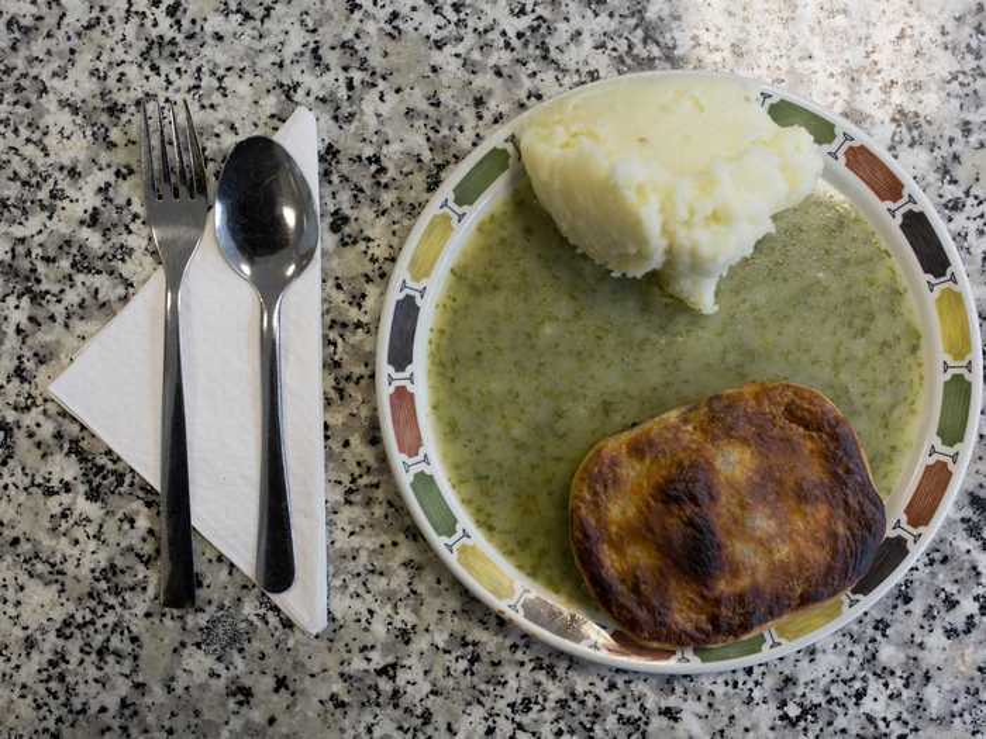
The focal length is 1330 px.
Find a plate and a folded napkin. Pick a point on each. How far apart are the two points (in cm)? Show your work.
Plate: at (905, 503), depth ≈ 54.0 cm
Folded napkin: at (223, 400), depth ≈ 54.0 cm
Gap in the image plane ≈ 27.9 cm
Depth gap = 54.0 - 54.0 = 0.0 cm
Distance = √(gap in the image plane² + depth gap²) = √(27.9² + 0.0²) = 27.9 cm
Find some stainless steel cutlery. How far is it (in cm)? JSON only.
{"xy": [175, 249], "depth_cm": 54.3}
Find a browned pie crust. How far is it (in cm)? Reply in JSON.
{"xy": [726, 515], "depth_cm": 52.0}
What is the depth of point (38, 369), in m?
0.552
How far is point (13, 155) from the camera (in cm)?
55.7
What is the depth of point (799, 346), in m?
0.544
